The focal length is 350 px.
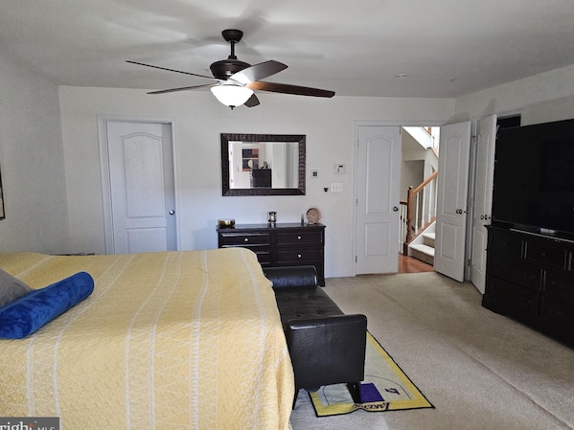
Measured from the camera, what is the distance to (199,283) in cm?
223

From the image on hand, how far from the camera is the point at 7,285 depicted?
71.8 inches

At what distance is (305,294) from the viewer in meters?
2.78

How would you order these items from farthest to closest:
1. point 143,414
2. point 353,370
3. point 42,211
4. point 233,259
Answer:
point 42,211 → point 233,259 → point 353,370 → point 143,414

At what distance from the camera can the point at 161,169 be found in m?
4.46

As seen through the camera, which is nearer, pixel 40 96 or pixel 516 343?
pixel 516 343

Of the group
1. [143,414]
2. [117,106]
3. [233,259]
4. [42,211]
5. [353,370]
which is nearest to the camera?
[143,414]

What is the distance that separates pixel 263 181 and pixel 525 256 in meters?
2.98

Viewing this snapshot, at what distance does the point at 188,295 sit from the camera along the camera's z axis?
203cm

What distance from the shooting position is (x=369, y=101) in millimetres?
4718

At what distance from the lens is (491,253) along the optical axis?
3640mm

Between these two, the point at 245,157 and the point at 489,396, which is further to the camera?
the point at 245,157

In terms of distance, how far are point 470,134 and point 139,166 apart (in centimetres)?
415

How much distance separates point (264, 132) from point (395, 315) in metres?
2.68

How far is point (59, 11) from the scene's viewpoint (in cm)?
216

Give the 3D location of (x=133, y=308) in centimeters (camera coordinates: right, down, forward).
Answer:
(-79, 48, 183)

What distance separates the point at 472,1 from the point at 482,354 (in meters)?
2.51

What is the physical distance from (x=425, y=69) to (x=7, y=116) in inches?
147

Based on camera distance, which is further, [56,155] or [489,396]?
[56,155]

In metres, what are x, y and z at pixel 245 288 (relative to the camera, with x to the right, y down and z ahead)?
(-0.25, 0.44, 2.13)

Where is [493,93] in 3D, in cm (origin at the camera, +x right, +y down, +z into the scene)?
(246, -145, 417)

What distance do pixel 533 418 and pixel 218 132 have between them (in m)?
3.98

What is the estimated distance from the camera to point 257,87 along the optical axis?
95.1 inches
